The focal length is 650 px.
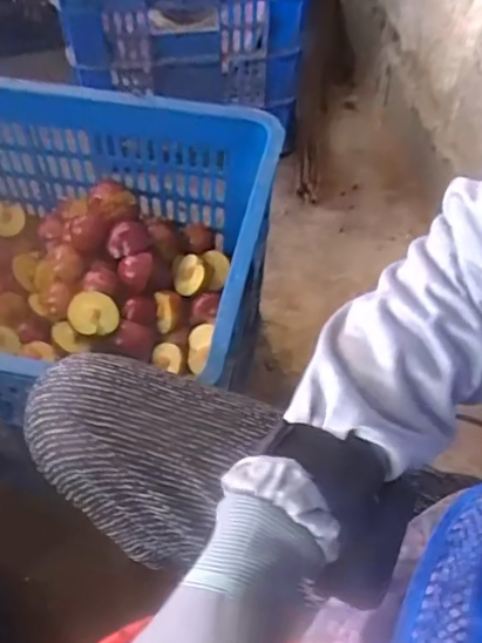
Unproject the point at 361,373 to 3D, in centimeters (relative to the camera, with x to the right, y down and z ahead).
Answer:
(5.6, 2.8, 31.4)

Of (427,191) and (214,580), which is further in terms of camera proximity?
(427,191)

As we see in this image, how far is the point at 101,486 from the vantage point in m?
0.405

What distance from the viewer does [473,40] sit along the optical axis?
905 millimetres

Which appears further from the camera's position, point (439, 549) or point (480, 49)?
point (480, 49)

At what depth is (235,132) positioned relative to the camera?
792 mm

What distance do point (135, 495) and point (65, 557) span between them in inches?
16.75

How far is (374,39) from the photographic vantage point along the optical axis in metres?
1.222

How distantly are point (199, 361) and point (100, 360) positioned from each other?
366 mm

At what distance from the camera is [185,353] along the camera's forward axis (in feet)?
2.631

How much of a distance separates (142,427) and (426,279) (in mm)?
186

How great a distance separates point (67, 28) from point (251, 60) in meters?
0.263

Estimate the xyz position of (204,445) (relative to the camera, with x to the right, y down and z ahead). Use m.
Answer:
(-0.023, 0.080, 0.405)

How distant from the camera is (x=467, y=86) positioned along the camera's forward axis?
3.033ft

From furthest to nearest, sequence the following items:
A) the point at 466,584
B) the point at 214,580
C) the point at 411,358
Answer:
the point at 466,584
the point at 411,358
the point at 214,580

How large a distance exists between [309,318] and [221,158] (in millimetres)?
280

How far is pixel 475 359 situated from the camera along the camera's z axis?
0.328 meters

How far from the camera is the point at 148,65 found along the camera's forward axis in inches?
42.18

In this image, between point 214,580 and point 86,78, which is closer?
point 214,580

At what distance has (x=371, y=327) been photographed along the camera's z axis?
326mm

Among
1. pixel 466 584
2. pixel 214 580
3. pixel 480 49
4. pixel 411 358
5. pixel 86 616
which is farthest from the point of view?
pixel 480 49

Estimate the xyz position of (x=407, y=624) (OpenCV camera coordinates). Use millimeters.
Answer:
(102, 185, 372)

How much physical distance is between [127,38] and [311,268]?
41.6cm
